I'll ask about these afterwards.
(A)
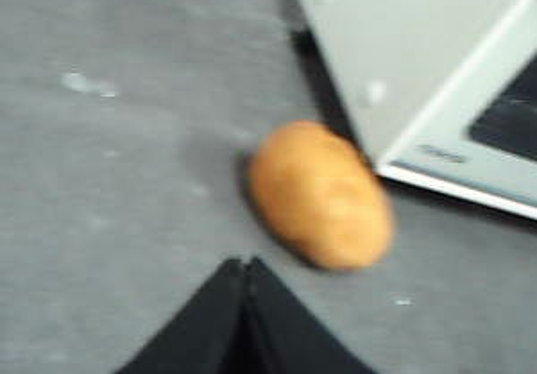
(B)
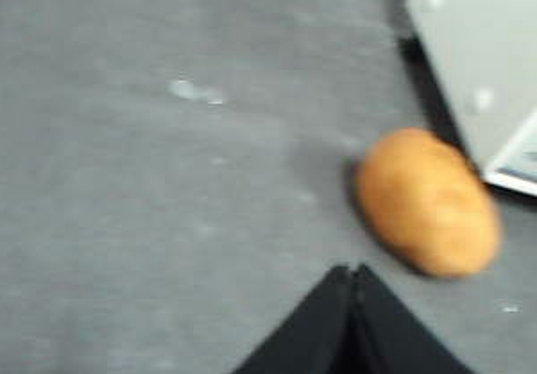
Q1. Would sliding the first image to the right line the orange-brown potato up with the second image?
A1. Yes

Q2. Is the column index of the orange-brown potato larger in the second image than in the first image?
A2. Yes

